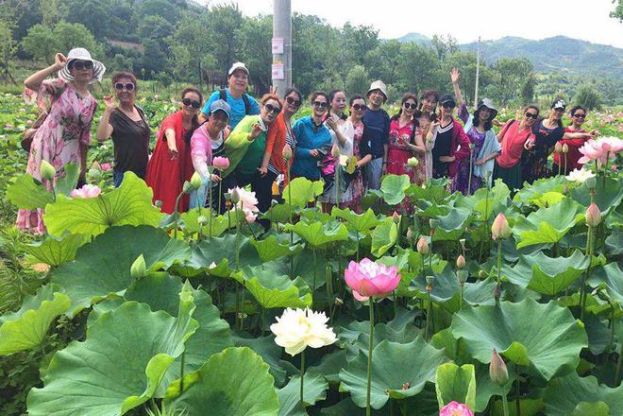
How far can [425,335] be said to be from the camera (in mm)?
1381

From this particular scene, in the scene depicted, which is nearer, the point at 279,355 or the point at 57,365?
the point at 57,365

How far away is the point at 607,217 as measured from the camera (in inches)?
75.5

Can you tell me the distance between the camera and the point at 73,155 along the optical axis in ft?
10.6

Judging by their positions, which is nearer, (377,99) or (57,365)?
(57,365)

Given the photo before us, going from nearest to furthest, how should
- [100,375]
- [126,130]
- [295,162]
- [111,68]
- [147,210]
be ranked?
[100,375] < [147,210] < [126,130] < [295,162] < [111,68]

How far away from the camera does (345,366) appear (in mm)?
1251

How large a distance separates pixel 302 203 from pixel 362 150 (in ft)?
5.90

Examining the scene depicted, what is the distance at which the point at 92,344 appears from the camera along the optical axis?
1.05m

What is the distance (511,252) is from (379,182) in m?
2.33

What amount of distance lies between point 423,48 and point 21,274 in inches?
2275

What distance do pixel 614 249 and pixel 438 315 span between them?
764 millimetres

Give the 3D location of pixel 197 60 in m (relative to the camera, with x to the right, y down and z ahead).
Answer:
(-7.94, -10.25, 35.91)

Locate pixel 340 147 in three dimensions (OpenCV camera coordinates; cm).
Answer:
(21, -45, 383)

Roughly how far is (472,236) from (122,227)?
1320mm

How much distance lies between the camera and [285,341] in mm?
1034

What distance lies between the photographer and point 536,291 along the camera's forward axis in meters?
1.45

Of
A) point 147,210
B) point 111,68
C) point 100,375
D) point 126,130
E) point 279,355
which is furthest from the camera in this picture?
point 111,68

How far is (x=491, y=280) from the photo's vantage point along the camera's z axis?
1515 mm

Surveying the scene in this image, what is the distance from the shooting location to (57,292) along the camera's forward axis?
46.9 inches

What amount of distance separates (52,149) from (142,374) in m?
2.53

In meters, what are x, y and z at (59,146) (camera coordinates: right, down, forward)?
(-1.55, -0.38, 3.16)

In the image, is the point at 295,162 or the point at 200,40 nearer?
the point at 295,162
